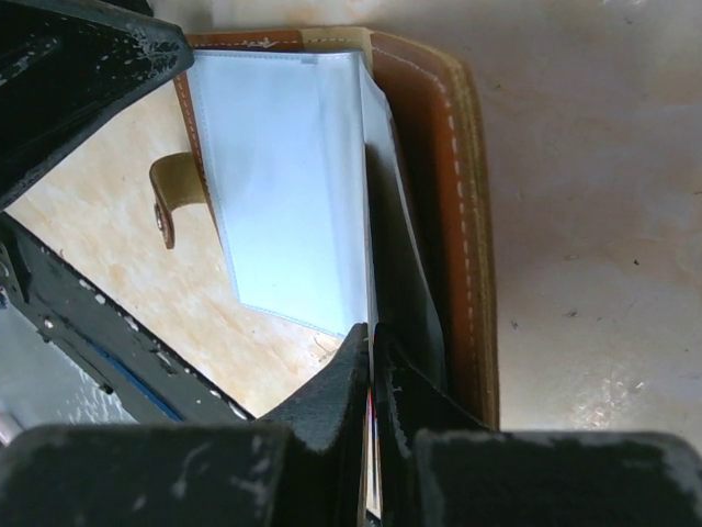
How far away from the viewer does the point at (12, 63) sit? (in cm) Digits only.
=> 12.3
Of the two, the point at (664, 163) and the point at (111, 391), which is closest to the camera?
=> point at (664, 163)
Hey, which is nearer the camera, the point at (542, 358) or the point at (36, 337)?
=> point at (542, 358)
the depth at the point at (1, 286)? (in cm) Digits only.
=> 42.0
